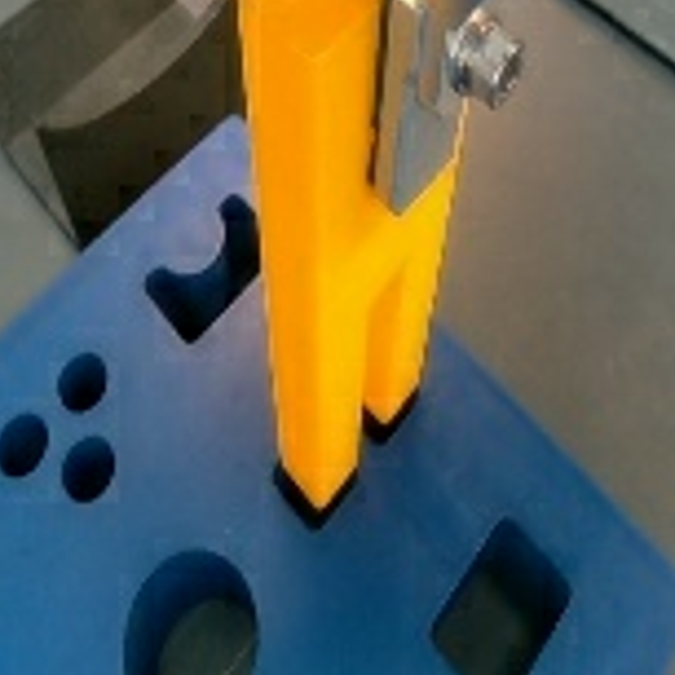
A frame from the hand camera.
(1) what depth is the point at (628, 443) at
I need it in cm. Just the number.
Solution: 30.2
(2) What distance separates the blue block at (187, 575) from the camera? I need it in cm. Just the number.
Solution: 24.7
